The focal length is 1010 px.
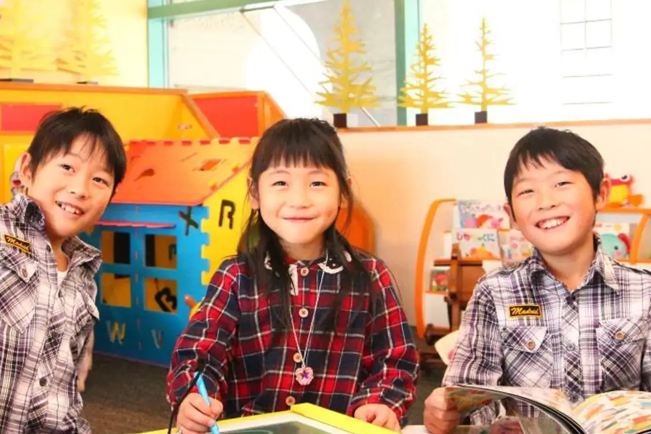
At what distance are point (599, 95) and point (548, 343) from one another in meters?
3.90

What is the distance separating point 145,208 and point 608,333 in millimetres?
3197

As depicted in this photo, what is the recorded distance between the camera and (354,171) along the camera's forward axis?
5642 mm

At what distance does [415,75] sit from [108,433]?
2.85 metres

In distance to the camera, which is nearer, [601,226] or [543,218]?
[543,218]

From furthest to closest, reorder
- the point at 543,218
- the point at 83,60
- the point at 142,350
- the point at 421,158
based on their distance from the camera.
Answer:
the point at 83,60 → the point at 421,158 → the point at 142,350 → the point at 543,218

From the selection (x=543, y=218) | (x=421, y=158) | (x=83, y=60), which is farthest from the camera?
(x=83, y=60)

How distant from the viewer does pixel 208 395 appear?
1.47m

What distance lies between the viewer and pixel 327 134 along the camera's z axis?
1.63 metres

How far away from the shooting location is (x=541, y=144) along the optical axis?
1560 mm

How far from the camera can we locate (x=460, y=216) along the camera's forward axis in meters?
4.89

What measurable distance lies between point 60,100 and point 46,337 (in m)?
3.25

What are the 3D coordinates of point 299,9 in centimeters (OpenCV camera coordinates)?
(-16, -132, 636)

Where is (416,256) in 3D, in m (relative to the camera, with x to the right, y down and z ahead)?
(0.48, 0.21, 5.49)

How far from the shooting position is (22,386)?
1.76 m

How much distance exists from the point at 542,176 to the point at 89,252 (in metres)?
0.84

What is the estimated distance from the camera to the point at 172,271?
4.44m

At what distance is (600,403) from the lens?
1.27 meters

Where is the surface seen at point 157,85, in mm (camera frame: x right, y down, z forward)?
(-1182, -922, 7002)

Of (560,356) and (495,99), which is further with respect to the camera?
(495,99)

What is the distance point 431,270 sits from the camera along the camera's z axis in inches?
200

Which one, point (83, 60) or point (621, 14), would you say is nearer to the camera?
point (621, 14)

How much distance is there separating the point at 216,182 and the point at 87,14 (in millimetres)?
2562
